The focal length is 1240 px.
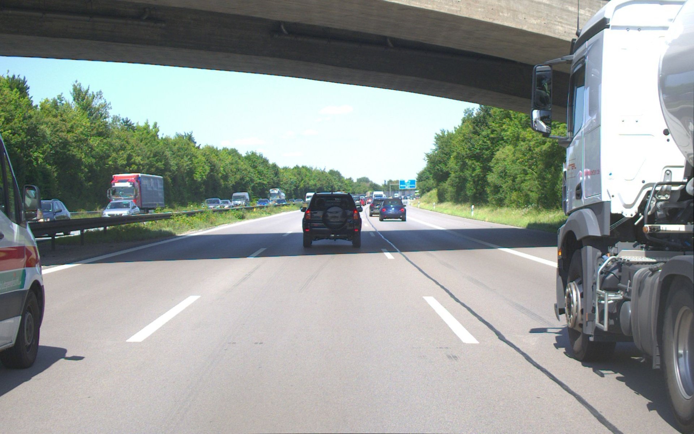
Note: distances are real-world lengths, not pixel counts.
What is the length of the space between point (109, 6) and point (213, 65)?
7.98 meters

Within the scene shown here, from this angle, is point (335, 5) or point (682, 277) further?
point (335, 5)

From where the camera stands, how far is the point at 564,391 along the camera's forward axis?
9819 mm

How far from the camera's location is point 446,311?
1653 cm

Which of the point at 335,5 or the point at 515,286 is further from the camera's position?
the point at 335,5

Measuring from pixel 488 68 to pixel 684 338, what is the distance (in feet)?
131

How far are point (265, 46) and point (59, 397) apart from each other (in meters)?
31.2

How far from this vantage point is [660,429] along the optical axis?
8279mm

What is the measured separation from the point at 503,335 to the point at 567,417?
5.15 metres

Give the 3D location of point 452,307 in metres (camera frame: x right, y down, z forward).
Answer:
(1.48, 1.30, 16.99)

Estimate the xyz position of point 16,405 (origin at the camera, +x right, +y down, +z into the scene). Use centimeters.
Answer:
(-236, 138, 889)

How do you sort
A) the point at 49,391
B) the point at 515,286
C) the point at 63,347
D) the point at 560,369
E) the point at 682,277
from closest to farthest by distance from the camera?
the point at 682,277
the point at 49,391
the point at 560,369
the point at 63,347
the point at 515,286

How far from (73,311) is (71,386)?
6.40m

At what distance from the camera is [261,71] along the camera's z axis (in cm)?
4537

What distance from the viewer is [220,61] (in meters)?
42.0

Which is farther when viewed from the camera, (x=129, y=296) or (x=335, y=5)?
(x=335, y=5)

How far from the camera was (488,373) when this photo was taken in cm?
1077

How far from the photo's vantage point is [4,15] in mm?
33680

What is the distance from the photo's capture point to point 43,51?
126 feet

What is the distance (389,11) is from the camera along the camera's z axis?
31.9 meters

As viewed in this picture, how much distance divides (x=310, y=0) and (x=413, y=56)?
14681 mm

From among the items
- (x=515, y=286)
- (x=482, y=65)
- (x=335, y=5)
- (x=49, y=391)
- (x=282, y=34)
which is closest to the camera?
(x=49, y=391)

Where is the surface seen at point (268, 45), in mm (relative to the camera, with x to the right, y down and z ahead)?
(-2467, -5343, 39878)
